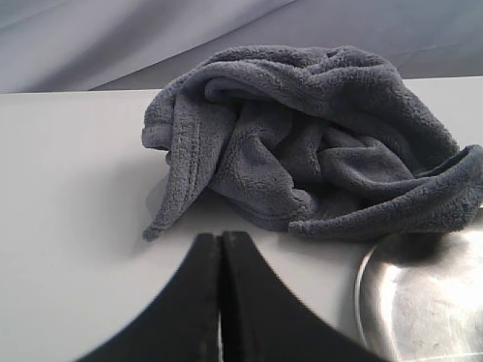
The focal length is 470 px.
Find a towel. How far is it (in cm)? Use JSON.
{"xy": [314, 139], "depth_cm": 43.6}
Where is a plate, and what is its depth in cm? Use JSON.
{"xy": [430, 289], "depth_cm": 34.4}
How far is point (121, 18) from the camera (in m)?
1.06
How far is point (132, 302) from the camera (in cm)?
35.4
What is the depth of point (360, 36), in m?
1.12
